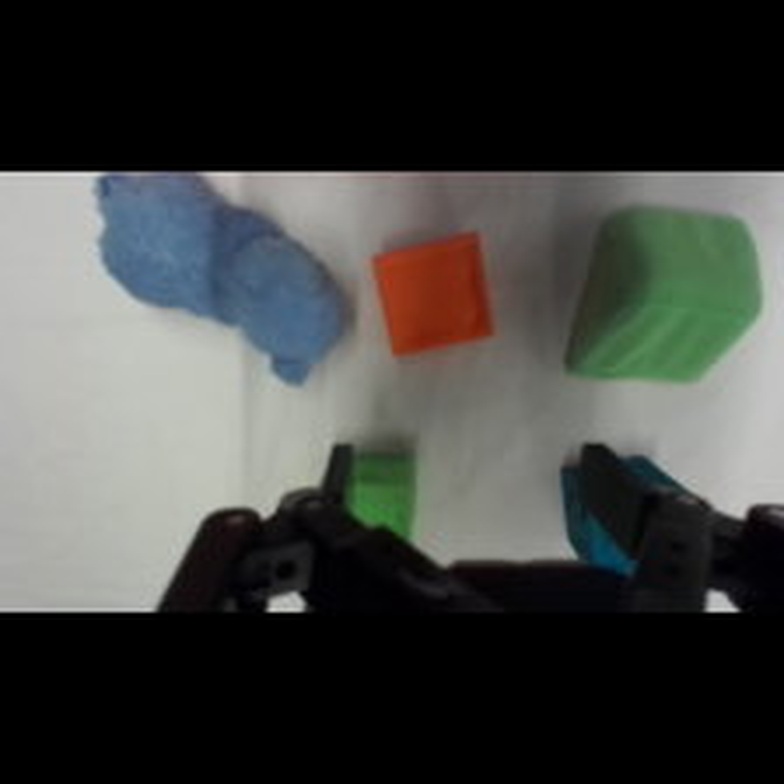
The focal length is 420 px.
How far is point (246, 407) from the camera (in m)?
0.30
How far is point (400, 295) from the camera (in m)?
0.23
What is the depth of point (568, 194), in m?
0.25
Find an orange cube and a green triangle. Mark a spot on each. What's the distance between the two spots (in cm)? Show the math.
Orange cube: pixel (432, 295), depth ≈ 22.5 cm
Green triangle: pixel (663, 295), depth ≈ 21.6 cm
Gap in the image plane ≈ 11.7 cm
Depth gap = 22.5 − 21.6 = 0.9 cm
Distance = √(gap in the image plane² + depth gap²) = √(11.7² + 0.9²) = 11.7 cm
